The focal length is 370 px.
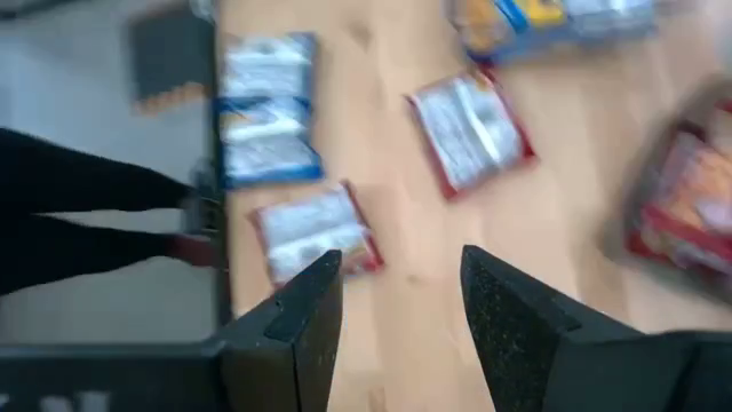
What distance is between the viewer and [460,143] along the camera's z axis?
1.409 ft

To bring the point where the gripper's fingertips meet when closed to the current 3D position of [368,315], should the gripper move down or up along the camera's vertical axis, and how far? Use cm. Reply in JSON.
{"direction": "down", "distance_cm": 11.3}

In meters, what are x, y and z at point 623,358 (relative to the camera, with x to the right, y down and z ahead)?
(0.034, 0.020, 0.048)

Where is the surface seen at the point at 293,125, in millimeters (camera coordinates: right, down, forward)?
(-93, -105, 474)

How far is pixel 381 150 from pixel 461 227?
14.0cm

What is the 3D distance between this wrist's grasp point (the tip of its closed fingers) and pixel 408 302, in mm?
349

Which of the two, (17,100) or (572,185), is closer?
(572,185)

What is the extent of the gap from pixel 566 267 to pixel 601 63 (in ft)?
0.793

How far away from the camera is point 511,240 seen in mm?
425

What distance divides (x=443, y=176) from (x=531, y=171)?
0.102 meters

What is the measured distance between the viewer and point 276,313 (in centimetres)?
6.7

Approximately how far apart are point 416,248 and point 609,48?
1.068 feet

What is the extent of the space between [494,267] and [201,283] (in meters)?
1.482

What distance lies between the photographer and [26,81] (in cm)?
172.6

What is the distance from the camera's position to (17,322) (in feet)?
5.188

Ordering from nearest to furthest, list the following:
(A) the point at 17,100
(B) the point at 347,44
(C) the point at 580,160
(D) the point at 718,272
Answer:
(D) the point at 718,272 → (C) the point at 580,160 → (B) the point at 347,44 → (A) the point at 17,100

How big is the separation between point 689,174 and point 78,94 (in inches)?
83.01

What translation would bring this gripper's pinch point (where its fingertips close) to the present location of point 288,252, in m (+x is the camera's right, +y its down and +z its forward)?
(-0.104, 0.036, 0.336)

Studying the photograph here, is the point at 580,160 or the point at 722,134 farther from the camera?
the point at 580,160

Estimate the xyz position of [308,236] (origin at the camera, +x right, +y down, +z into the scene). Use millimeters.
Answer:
(-69, 35, 441)

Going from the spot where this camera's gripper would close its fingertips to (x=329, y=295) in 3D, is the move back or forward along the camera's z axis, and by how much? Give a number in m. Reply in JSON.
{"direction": "back", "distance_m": 0.029}

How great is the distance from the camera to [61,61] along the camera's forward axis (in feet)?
5.540

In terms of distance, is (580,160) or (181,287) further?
(181,287)

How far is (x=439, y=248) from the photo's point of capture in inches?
17.44

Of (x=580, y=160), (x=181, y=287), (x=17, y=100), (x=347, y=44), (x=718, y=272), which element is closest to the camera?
(x=718, y=272)

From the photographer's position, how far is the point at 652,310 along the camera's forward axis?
1.259 ft

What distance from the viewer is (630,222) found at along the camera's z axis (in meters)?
0.398
